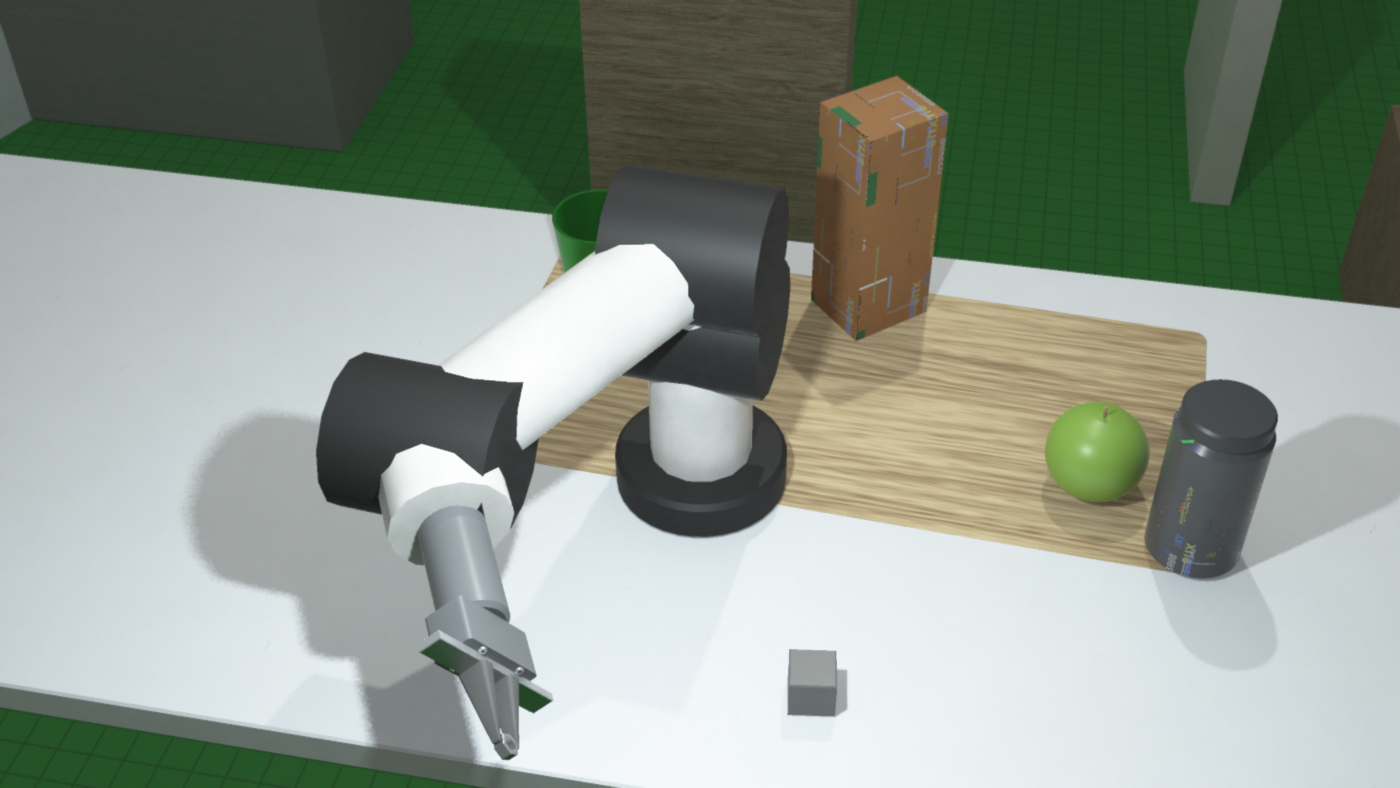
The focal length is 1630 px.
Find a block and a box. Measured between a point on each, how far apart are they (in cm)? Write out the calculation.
Block: at (812, 682), depth ≈ 109.8 cm
Box: at (876, 205), depth ≈ 132.7 cm
Offset in the image plane ≈ 35.5 cm
Depth offset = 132.7 - 109.8 = 22.9 cm
Total distance = sqrt(offset in the image plane^2 + depth offset^2) = sqrt(35.5^2 + 22.9^2) = 42.2 cm
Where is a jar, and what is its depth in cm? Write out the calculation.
Position in the image: (1211, 478)
Edges: (1179, 573), (1239, 382)
Size in pixels = sqrt((1239 - 1179)^2 + (573 - 382)^2) = 200 px
Real size ≈ 15.1 cm
Depth = focal length * real size / size in pixels = 1630 * 15.1 / 200 = 123.1 cm
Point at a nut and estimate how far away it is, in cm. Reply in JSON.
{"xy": [506, 747], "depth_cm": 89.1}
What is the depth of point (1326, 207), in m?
3.165
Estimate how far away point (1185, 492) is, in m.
1.156
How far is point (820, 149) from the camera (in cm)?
135.0
